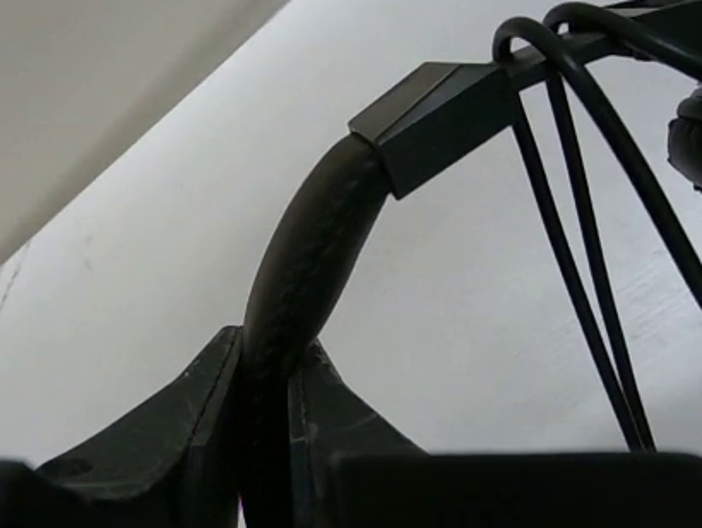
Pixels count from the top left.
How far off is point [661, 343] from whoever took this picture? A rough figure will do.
Its depth is about 38 cm.
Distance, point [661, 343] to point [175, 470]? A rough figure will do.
Best guess: 36 cm.
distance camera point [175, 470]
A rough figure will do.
The camera is 7 cm from point [175, 470].
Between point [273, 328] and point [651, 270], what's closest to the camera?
Point [273, 328] is nearer.
